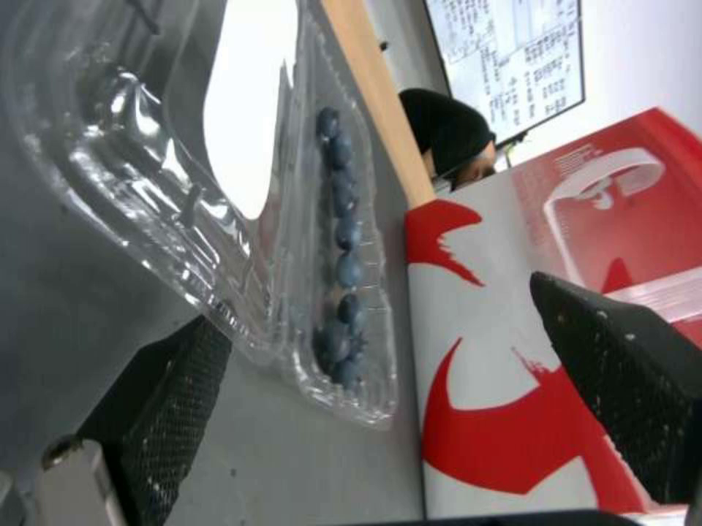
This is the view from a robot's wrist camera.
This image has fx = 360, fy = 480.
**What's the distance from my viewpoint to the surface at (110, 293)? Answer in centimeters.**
10.6 cm.

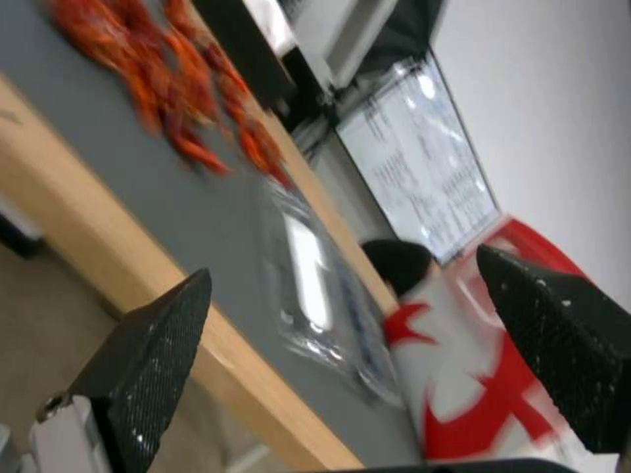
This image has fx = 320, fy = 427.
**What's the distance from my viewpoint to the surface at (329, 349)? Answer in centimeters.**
31.0 cm.

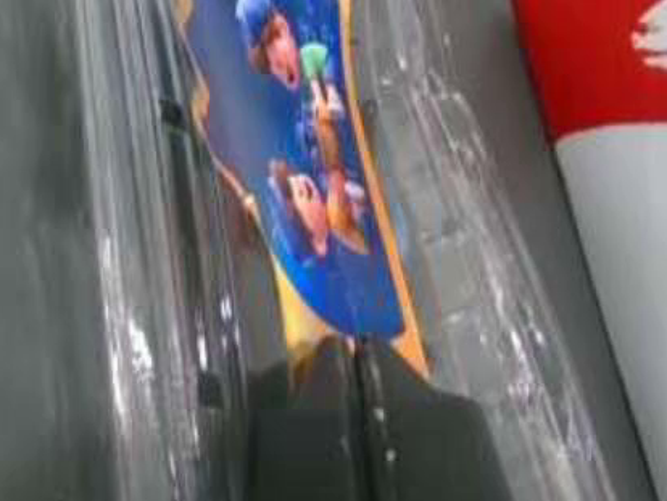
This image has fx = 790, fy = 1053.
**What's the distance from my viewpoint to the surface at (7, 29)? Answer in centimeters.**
13.1 cm.

